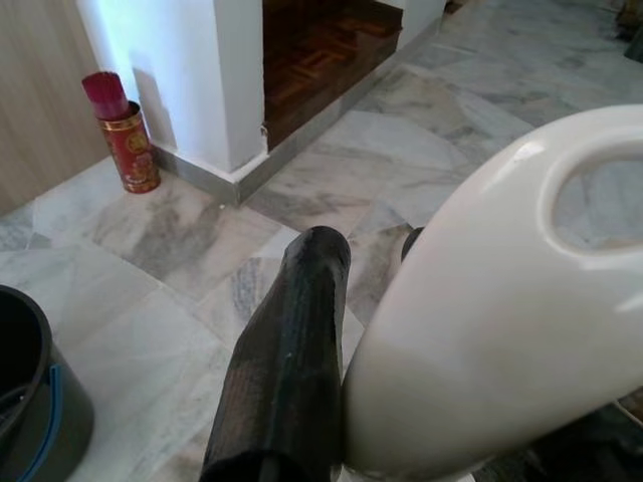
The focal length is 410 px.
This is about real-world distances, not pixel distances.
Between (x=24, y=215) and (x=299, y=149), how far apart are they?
2.544ft

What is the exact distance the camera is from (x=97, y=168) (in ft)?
3.819

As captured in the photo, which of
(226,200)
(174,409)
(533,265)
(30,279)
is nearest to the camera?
(533,265)

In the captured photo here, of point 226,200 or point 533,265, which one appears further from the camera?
point 226,200

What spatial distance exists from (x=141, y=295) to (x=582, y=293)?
969mm

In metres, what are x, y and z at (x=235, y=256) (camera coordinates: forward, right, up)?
(1.001, -0.222, -0.049)

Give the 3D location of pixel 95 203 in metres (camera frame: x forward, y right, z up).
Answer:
(1.073, -0.615, 0.090)

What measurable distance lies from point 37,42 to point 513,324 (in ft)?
3.902

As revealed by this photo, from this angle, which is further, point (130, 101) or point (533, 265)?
point (130, 101)

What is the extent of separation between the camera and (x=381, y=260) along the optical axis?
1.043 metres

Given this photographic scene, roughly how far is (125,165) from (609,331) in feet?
3.750

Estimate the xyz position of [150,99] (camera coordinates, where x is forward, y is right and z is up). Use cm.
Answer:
(103.3, -45.2, 35.4)

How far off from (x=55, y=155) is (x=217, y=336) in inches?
26.93

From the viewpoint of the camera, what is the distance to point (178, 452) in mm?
723

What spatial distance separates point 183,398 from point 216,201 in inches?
21.05

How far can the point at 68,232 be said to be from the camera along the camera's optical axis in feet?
3.289

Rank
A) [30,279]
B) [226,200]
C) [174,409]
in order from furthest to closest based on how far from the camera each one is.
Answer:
[226,200], [30,279], [174,409]

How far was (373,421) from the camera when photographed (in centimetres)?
6.4

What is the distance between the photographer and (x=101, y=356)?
819 mm

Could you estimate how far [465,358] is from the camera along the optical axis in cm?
7.1

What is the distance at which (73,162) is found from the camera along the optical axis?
3.667 ft

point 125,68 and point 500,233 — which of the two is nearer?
point 500,233

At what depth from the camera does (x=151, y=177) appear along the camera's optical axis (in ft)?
3.606
